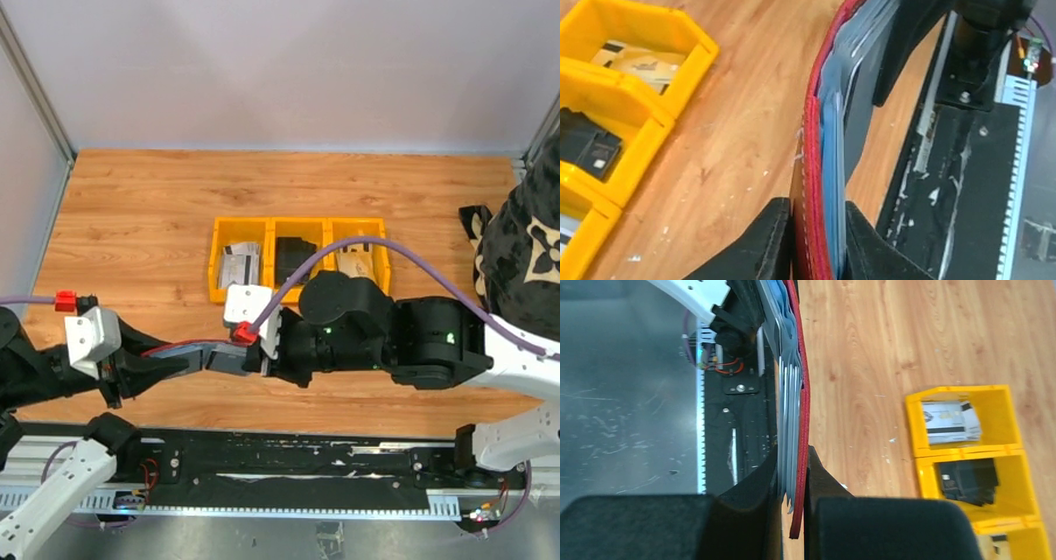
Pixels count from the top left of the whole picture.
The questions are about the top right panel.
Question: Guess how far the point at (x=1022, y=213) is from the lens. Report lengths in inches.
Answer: 20.6 in.

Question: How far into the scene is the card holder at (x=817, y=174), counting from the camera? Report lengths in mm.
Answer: 110 mm.

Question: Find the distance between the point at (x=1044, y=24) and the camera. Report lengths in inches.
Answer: 26.8 in.

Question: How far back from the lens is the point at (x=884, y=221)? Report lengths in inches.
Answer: 20.7 in.

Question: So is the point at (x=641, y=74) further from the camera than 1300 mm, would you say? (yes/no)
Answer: No.

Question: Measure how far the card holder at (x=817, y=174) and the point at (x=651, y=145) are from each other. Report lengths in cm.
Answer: 47.5 cm.

